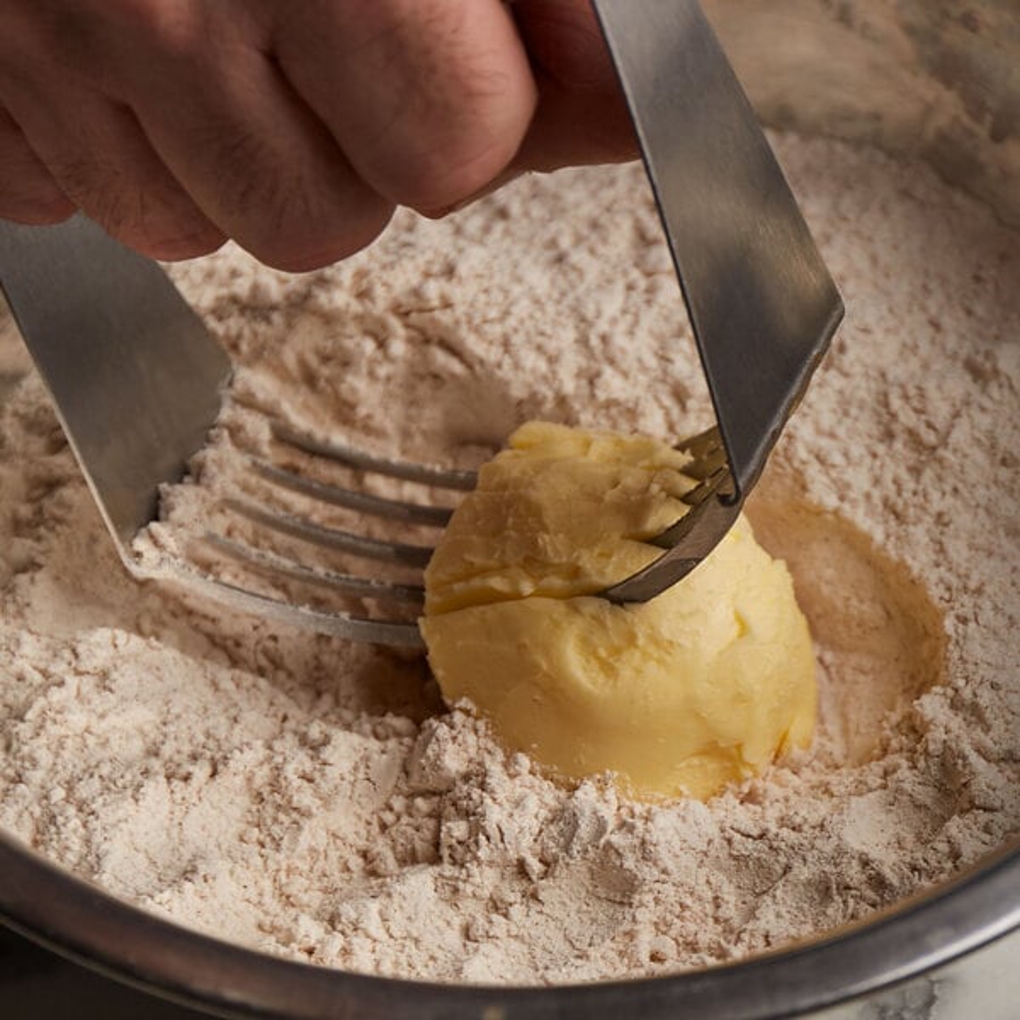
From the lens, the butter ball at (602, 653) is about 31.9 centimetres away.
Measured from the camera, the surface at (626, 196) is 39.3 centimetres away.
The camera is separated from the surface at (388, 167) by 27.1 centimetres.
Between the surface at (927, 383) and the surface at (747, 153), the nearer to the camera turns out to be the surface at (747, 153).
